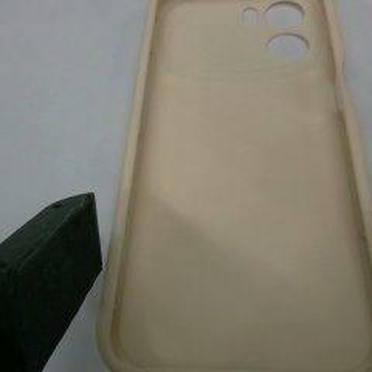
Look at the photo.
Input: Is the point at (338, 240) or is the point at (64, 191) the farther one from the camera?
Output: point at (64, 191)
Input: Is the point at (222, 315) or is the point at (122, 213) the farther one from the camera?
Output: point at (122, 213)
Input: Is the point at (179, 207) or is the point at (284, 47) the farther one from the camera?
Output: point at (284, 47)
